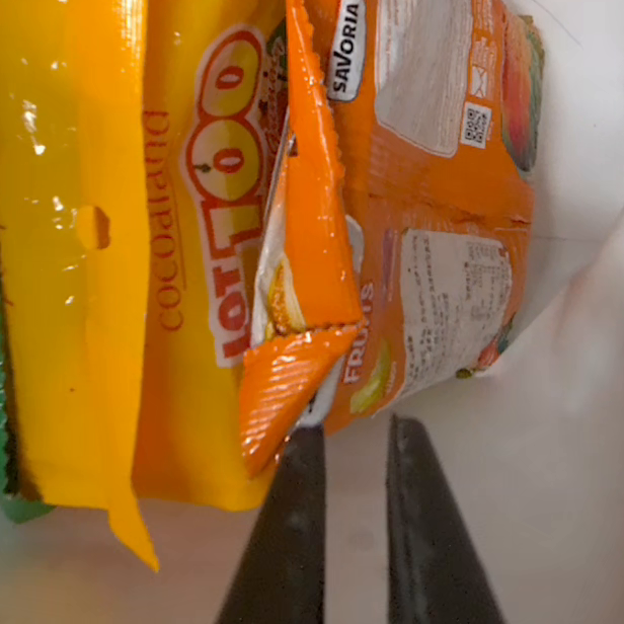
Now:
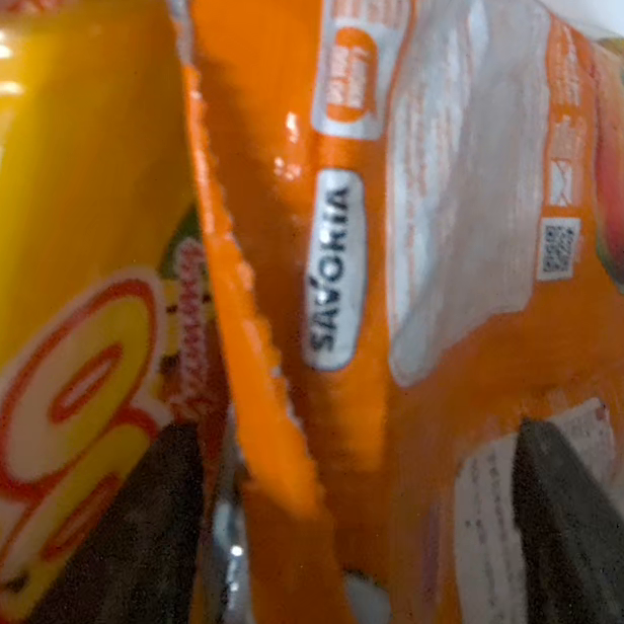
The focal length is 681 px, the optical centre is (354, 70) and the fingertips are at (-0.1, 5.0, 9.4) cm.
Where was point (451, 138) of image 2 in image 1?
[412, 0]
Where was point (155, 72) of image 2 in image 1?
out of view
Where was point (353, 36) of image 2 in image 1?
out of view
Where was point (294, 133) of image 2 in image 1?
out of view
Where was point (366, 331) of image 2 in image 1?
[363, 85]
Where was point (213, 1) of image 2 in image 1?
out of view
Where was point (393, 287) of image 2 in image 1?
[378, 67]
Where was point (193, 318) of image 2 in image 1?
[274, 77]
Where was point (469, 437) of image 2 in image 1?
[413, 216]
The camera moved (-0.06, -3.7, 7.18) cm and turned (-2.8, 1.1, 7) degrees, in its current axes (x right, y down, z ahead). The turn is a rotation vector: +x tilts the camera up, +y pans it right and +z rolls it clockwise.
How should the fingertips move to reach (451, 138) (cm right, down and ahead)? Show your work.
Same point in image 1: (412, 0)
Lens distortion: small
Corrected for the turn = (412, 0) rotated by (2.8, -1.1, -7) degrees = (388, -39)
Disparity in y = -39 - 138 = -177 px
Pixels from centre = -39 - 70 = -109 px
Depth = (focal length * move down - pixels from centre * move ahead) / disparity = (681 * (-3.7) - (-109) * 7.18) / (-177) = (-2519.7 - (-782.62)) / (-177) = -1737.08 / (-177) = 9.8 cm
Right of the camera = (x - centre x) * depth / focal length = (451 - 354) * 9.8 / 681 = 1.4 cm
Down from the camera = (y - centre y) * depth / focal length = (138 - 70) * 9.8 / 681 = 1.0 cm
From the fingertips = (right, down, depth) - fingertips = (1.4, 1.0, 9.8) - (-0.1, 5.0, 9.4) = (1.5, -4.0, 0.4) cm
Between the fingers? no
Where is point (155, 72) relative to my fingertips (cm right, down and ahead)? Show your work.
Same point in image 1: out of view, so can't triangulate
Estimated depth ~ 8.1 cm
Right of the camera = (x - centre x) * depth / focal length = (155 - 354) * 8.1 / 681 = -2.4 cm
Down from the camera = (y - centre y) * depth / focal length = (72 - 70) * 8.1 / 681 = 0.0 cm
From the fingertips = (right, down, depth) - fingertips = (-2.4, 0.0, 8.1) - (-0.1, 5.0, 9.4) = (-2.3, -5.0, -1.3) cm
Between the fingers? no
